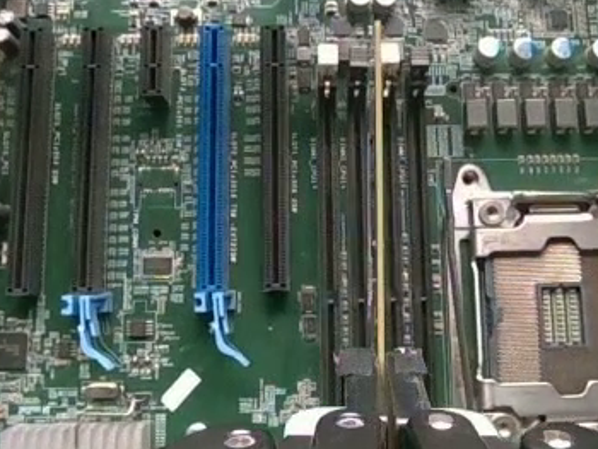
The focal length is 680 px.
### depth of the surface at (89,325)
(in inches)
8.5 in.

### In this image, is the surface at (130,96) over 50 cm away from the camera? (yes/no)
No.

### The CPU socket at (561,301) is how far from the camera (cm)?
22.4 cm.

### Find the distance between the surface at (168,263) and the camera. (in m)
0.229 m.

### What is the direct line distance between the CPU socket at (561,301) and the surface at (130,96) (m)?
0.163 m.

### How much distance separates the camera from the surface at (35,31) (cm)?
22.7 cm.

